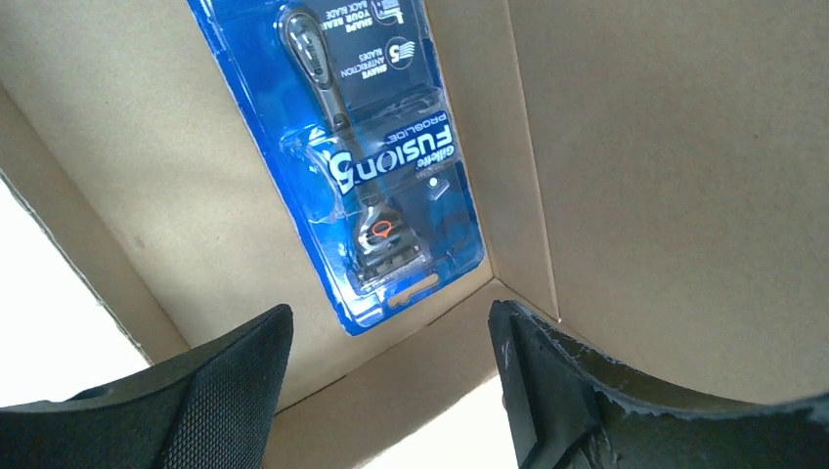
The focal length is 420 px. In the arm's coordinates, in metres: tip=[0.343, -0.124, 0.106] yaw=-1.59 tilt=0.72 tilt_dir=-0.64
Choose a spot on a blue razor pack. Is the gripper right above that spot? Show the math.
Blue razor pack: pixel (329, 63)
Spot straight below the gripper: (334, 248)
Gap right in the picture ≈ 0.001 m
Gap up in the picture ≈ 0.088 m
Picture right, in the arm's axes = (cos(yaw), sin(yaw)) = (cos(-1.59), sin(-1.59)) = (-0.019, -1.000)
Picture up, in the arm's axes = (-sin(yaw), cos(yaw)) = (1.000, -0.019)
Move = gap right * picture right + gap up * picture up = 0.001 * (-0.019, -1.000) + 0.088 * (1.000, -0.019) = (0.088, -0.003) m
Goal = tip + move = (0.343, -0.124) + (0.088, -0.003) = (0.431, -0.127) m
Length of the move = sqrt(0.088^2 + (-0.003)^2) = 0.088 m
Lined up (within 0.02 m)? 0.088 >= 0.02, so no
